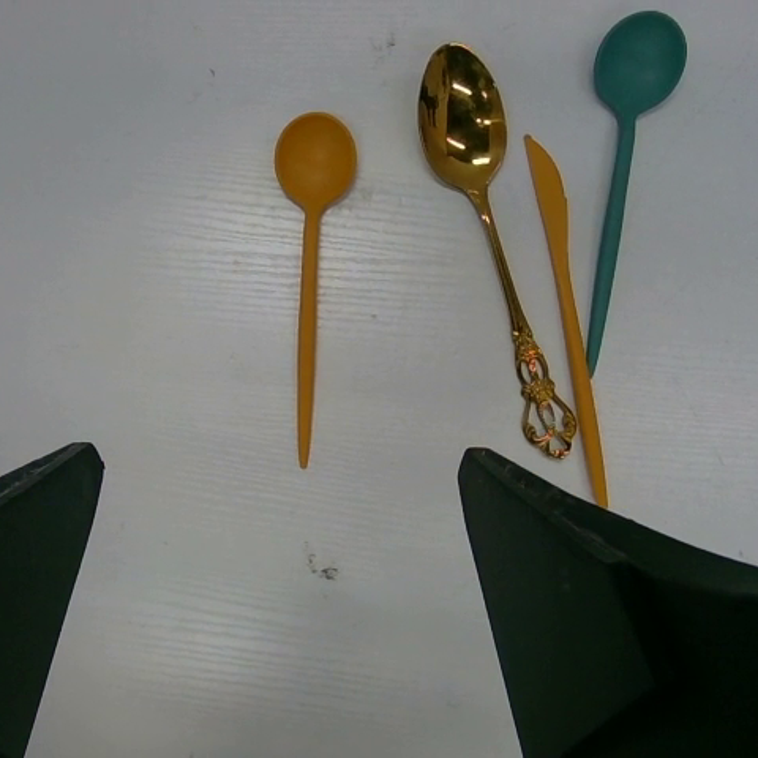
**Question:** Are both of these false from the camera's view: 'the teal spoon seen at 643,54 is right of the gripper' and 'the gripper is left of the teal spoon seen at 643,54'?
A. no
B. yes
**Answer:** A.

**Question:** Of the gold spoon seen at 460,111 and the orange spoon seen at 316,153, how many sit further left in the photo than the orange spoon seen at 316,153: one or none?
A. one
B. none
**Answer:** B.

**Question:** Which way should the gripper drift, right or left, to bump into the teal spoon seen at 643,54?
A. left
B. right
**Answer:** B.

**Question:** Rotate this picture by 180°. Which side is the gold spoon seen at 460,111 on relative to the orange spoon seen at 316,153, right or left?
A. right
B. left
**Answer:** B.

